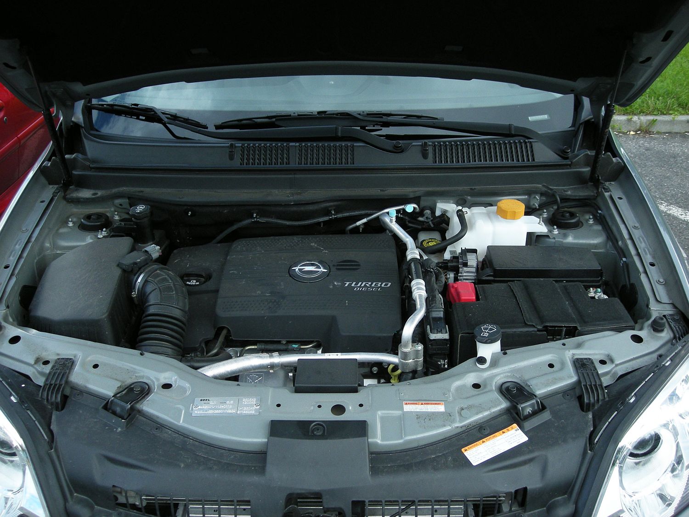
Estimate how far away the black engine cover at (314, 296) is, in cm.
145.8
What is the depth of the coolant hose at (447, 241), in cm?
159.4
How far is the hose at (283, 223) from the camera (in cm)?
171.1
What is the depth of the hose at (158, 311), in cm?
141.3
